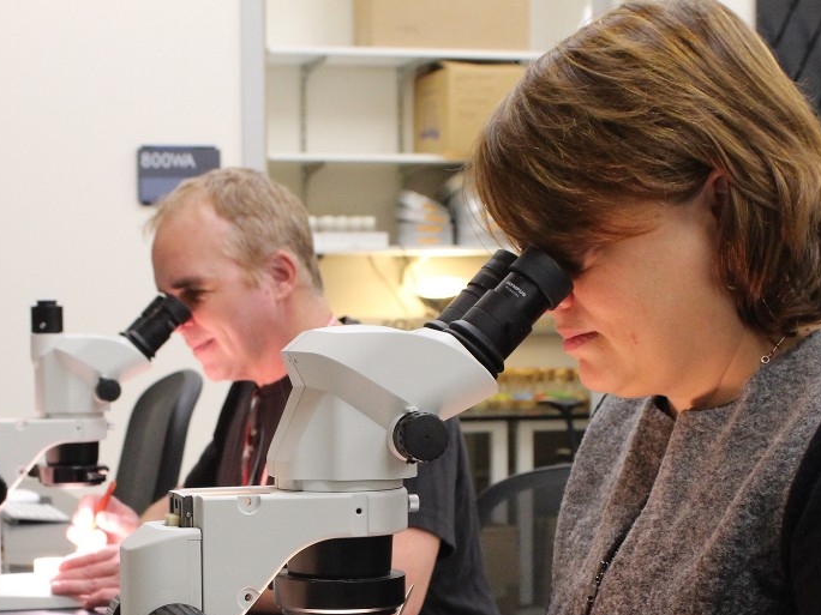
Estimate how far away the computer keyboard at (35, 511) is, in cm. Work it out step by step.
Edges: (1, 514), (69, 515)
True size ≈ 12.6 cm
Size in pixels = sqrt((69 - 1)^2 + (515 - 514)^2) = 68 px
Focal length ≈ 1270 px
Depth = focal length * true size / size in pixels = 1270 * 12.6 / 68 = 235.3 cm
